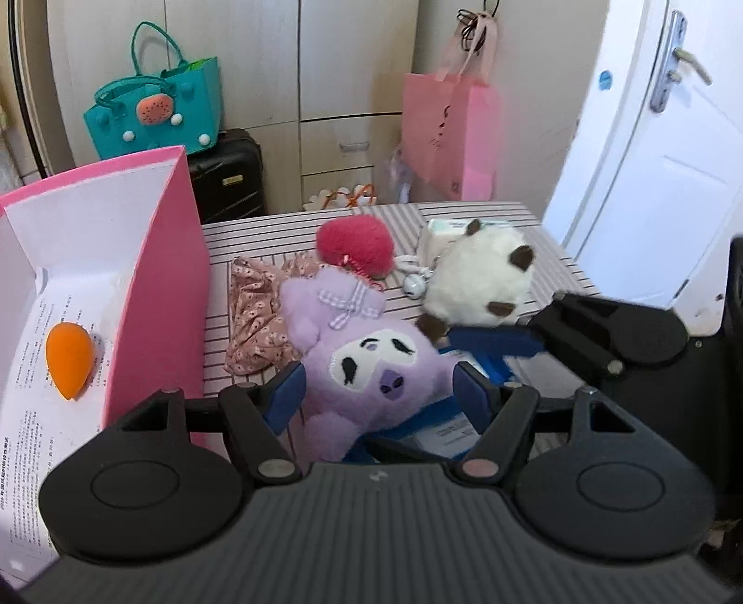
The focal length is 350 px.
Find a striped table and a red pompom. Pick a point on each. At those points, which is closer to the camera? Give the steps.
Striped table: at (548, 274), depth ≈ 31.4 cm
Red pompom: at (355, 249), depth ≈ 26.3 cm
Comparison: 26.3 < 31.4
Closer: red pompom
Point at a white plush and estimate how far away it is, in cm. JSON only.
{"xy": [481, 279], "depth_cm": 21.7}
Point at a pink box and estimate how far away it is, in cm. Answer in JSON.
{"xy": [158, 260], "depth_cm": 14.8}
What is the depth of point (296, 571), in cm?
3.5
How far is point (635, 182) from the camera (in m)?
0.542
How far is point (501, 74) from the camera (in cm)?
58.0
